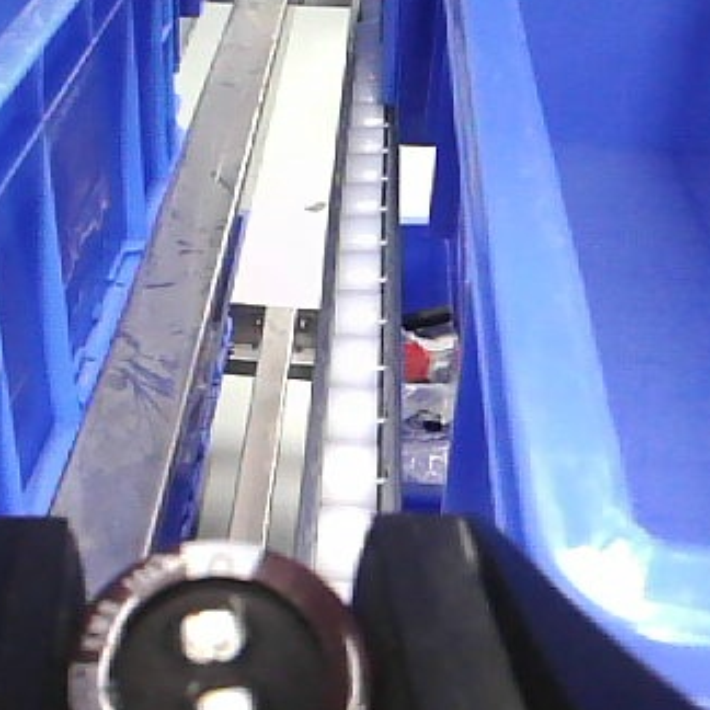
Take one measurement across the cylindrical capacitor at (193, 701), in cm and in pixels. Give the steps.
Real size ≈ 2.5 cm
Opposite edges: (71, 701), (367, 701)
Apparent size = 367 - 71 = 296 px
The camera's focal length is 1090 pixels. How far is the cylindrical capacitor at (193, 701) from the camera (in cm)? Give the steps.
Depth = focal length * real size / apparent size = 1090 * 2.5 / 296 = 9.2 cm
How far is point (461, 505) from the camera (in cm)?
28.3
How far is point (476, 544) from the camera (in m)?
0.109
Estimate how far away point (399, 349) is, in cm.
50.2
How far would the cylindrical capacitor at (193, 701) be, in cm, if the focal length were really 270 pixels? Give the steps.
Depth = focal length * real size / apparent size = 270 * 2.5 / 296 = 2.3 cm
